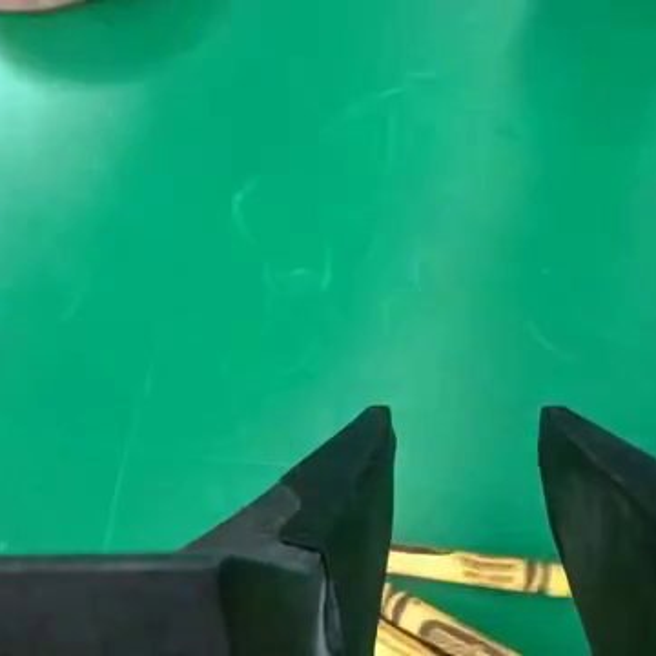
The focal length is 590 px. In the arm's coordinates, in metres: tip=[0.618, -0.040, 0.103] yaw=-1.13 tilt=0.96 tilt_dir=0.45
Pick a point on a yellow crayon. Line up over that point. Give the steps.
Yellow crayon: at (505, 573)
Going straight down, the gripper lands at: (452, 548)
Offset right in the image ≈ 0.014 m
Offset up in the image ≈ -0.007 m
Image right, in the arm's axes = (cos(yaw), sin(yaw)) = (cos(-1.13), sin(-1.13)) = (0.427, -0.904)
Image up, in the arm's axes = (-sin(yaw), cos(yaw)) = (0.904, 0.427)
Move = offset right · image right + offset up · image up = 0.014 · (0.427, -0.904) + (-0.007) · (0.904, 0.427) = (0.000, -0.016) m
Target = tip + move = (0.618, -0.040) + (0.000, -0.016) = (0.618, -0.056) m
Distance to move = √(0.000² + (-0.016)²) = 0.016 m
Lined up already (within 0.02 m)? 0.016 < 0.02, so yes
